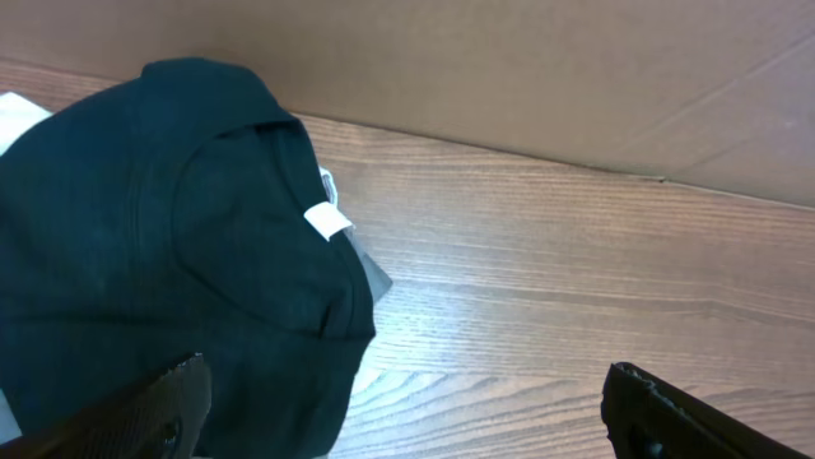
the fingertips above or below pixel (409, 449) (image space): Above
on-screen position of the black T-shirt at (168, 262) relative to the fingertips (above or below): Above
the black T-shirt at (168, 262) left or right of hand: Left
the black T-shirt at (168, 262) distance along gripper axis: 14.6cm
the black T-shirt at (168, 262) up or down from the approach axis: Down
